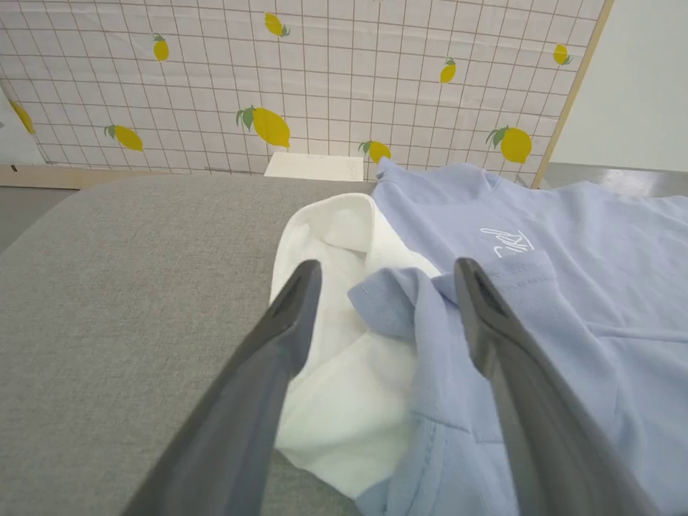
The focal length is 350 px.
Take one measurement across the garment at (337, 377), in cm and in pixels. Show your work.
Physical span ≈ 15.9 cm
Opposite edges: (321, 478), (368, 196)
Apparent span = √((368 - 321)² + (478 - 196)²) = 286 px
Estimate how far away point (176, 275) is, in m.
0.245
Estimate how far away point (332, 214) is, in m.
0.253
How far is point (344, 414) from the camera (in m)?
0.159
